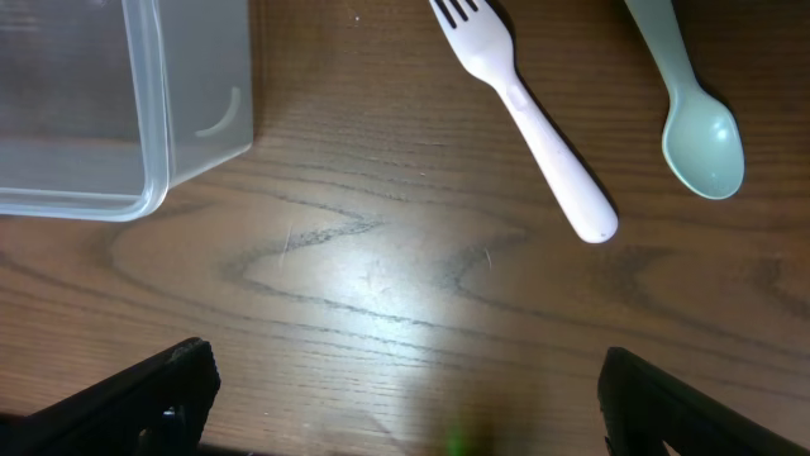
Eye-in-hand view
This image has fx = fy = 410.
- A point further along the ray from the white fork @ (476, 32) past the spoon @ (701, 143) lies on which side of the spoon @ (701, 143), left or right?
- right
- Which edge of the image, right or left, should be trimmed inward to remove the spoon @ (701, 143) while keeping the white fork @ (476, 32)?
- right
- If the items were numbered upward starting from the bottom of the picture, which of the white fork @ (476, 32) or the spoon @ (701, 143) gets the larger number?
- the white fork
